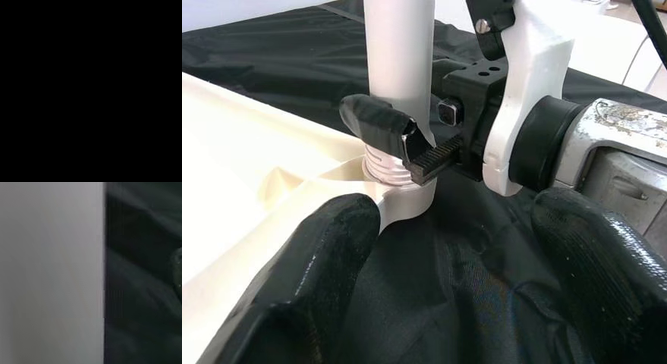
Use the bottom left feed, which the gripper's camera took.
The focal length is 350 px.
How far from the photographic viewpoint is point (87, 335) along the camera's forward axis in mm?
68

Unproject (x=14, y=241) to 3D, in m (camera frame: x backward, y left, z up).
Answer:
(-0.053, 0.012, 0.005)

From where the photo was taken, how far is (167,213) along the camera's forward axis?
0.323 meters

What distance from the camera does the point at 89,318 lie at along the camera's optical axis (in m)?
0.066

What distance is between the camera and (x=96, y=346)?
0.074 m

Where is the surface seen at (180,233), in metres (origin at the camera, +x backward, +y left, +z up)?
(-0.299, -0.072, 0.033)

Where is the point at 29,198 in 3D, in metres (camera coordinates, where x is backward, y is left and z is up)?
(-0.050, 0.009, 0.011)

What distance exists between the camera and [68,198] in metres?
0.054

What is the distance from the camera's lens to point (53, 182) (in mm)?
50

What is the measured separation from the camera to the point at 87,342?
0.068m

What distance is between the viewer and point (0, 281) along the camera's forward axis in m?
0.056

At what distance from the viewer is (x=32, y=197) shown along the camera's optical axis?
0.050 m
